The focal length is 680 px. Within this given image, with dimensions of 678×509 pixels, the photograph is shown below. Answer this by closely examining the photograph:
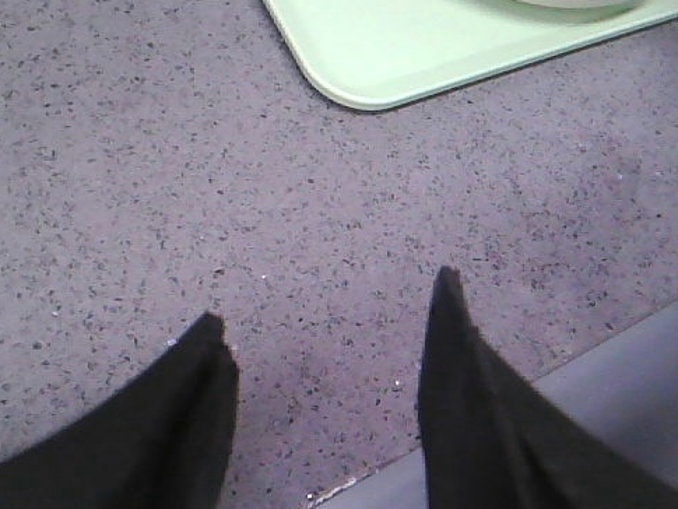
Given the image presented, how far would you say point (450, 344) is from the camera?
4.63 inches

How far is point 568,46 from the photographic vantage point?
1.216 feet

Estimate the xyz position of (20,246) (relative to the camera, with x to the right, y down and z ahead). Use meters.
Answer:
(-0.125, -0.003, 0.273)

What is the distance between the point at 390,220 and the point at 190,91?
11.1cm

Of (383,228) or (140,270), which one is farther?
(383,228)

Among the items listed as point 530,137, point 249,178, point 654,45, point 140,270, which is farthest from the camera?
point 654,45

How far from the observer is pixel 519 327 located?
30.5 centimetres

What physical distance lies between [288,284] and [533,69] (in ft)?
0.619

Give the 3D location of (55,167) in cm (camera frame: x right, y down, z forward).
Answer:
(-11.9, -3.7, 28.9)

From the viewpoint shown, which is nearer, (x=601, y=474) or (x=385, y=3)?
(x=601, y=474)

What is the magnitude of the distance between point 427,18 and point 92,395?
24.9 cm

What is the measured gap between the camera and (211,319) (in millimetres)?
118

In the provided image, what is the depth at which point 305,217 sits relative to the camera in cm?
30.4

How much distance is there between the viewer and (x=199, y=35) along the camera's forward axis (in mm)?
332

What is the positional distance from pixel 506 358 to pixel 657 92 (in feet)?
0.628

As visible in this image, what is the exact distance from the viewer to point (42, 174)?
28.7cm

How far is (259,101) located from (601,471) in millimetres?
274

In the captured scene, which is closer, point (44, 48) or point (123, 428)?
point (123, 428)

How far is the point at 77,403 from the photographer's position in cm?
25.5

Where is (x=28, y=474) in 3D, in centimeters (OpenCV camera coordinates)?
(-3.2, 2.3, 7.4)

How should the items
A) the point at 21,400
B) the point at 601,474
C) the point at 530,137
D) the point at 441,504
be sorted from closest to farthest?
the point at 601,474, the point at 441,504, the point at 21,400, the point at 530,137

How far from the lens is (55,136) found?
294mm

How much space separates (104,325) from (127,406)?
19.0cm
